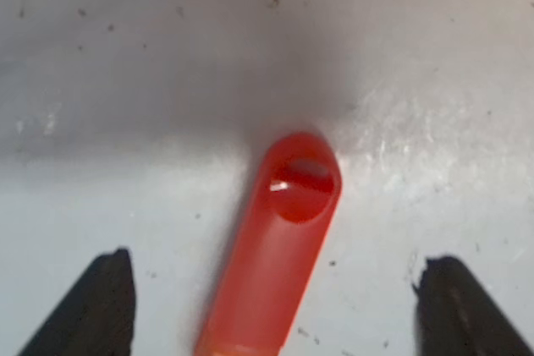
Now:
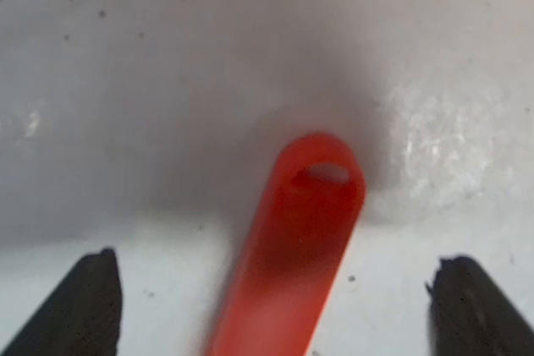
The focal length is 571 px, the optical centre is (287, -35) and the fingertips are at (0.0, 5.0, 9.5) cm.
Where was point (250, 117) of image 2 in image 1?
[240, 118]
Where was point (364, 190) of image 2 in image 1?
[341, 184]
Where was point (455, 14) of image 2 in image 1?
[422, 28]
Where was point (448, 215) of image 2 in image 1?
[419, 207]
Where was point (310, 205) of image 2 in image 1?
[293, 196]
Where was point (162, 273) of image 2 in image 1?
[163, 256]
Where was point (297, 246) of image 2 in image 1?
[282, 233]
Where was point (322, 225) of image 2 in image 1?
[304, 214]
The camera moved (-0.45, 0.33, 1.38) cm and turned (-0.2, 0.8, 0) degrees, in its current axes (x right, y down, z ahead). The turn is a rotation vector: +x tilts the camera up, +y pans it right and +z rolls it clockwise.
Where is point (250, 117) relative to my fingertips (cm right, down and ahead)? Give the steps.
In image 1: (240, 118)
Lens distortion: small
Without the rotation = (240, 118) rotated by (0.2, -0.8, 0) degrees = (232, 116)
Parallax in x = 232 - 250 = -18 px
Pixels from centre = 232 - 287 = -55 px
Depth = (focal length × move right - pixels from centre × move ahead) / parallax = (571 × (-0.45) - (-55) × 1.38) / (-18) = (-256.95 - (-75.9)) / (-18) = -181.05 / (-18) = 10.1 cm
Right of the camera ≈ -0.6 cm
Down from the camera ≈ 2.5 cm
Offset = (right, down, depth) - fingertips = (-0.6, 2.5, 10.1) - (0.0, 5.0, 9.5) = (-0.6, -2.5, 0.6) cm
Between the fingers? no
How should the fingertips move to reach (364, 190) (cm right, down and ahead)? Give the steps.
In image 1: (341, 184)
Lens distortion: small
Without the rotation = (341, 184) rotated by (0.2, -0.8, 0) degrees = (333, 181)
Parallax in x = 333 - 364 = -31 px
Pixels from centre = 333 - 287 = 46 px
Depth = (focal length × move right - pixels from centre × move ahead) / parallax = (571 × (-0.45) - 46 × 1.38) / (-31) = (-256.95 - 63.48) / (-31) = -320.43 / (-31) = 10.3 cm
Right of the camera ≈ 1.4 cm
Down from the camera ≈ 3.8 cm
Offset = (right, down, depth) - fingertips = (1.4, 3.8, 10.3) - (0.0, 5.0, 9.5) = (1.4, -1.2, 0.8) cm
Between the fingers? maybe
